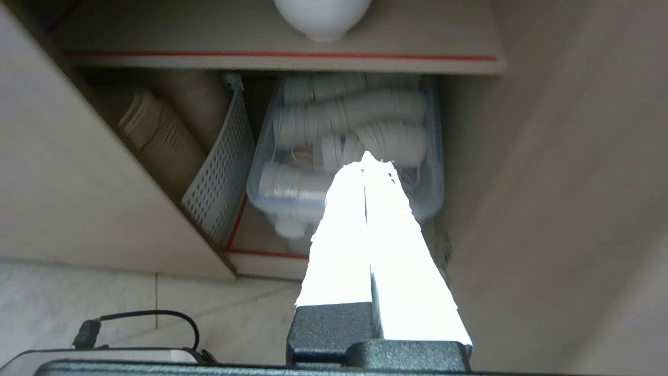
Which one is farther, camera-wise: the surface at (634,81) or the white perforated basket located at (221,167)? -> white perforated basket located at (221,167)
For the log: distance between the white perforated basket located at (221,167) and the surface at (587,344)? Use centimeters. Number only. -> 60.9
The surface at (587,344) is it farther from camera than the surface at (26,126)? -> no
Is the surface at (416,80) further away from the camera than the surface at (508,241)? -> yes
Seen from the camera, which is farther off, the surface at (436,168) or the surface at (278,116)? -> surface at (278,116)
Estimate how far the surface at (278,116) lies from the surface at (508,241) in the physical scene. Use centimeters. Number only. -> 44.4
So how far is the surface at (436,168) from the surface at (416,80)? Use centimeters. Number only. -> 23.0
